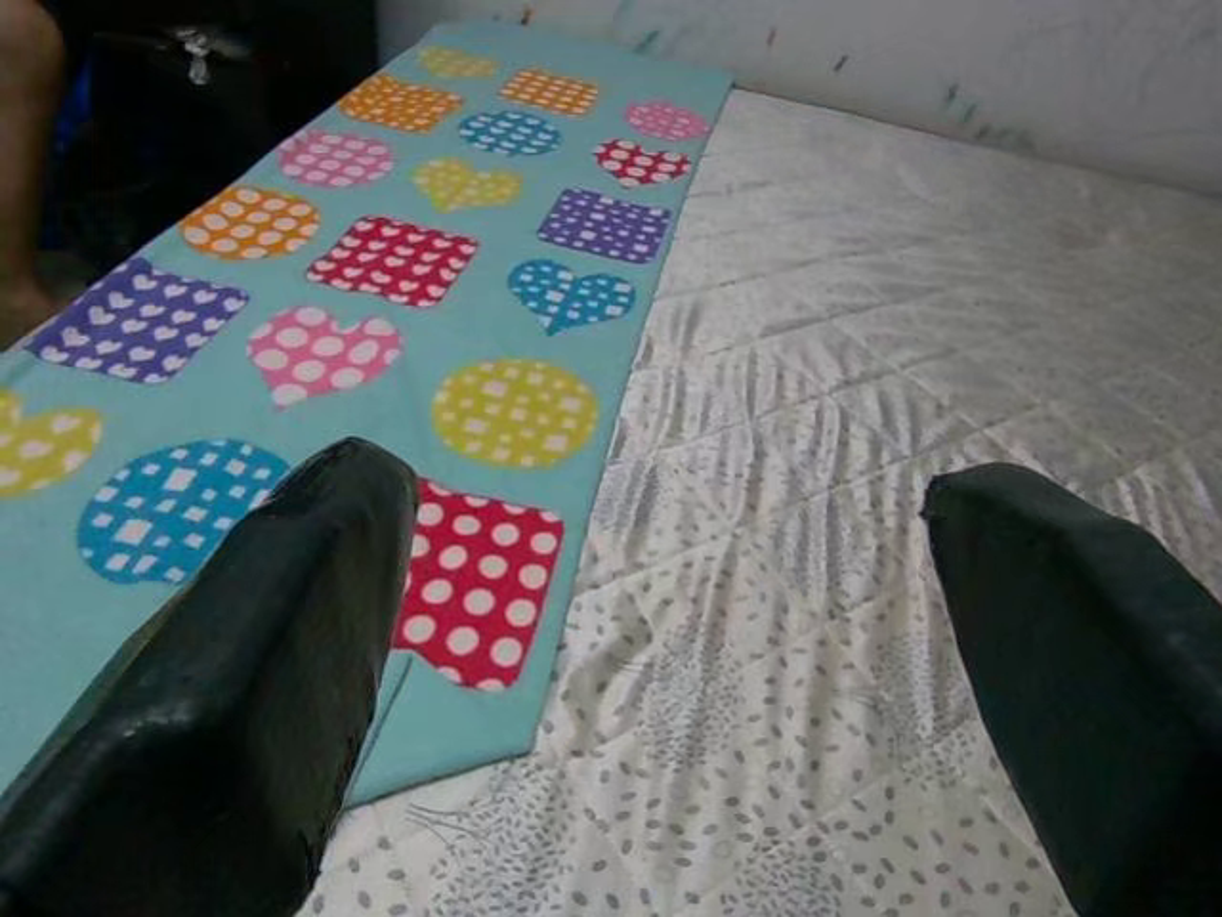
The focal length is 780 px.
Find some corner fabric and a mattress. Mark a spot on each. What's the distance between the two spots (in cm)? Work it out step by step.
Corner fabric: at (422, 281), depth ≈ 74.1 cm
Mattress: at (898, 306), depth ≈ 83.8 cm
Gap in the image plane ≈ 48.6 cm
Depth gap = 83.8 - 74.1 = 9.7 cm
Straight-line distance = sqrt(gap in the image plane^2 + depth gap^2) = sqrt(48.6^2 + 9.7^2) = 49.6 cm
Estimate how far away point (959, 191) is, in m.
1.096
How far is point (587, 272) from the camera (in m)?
0.797
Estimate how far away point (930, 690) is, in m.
0.493
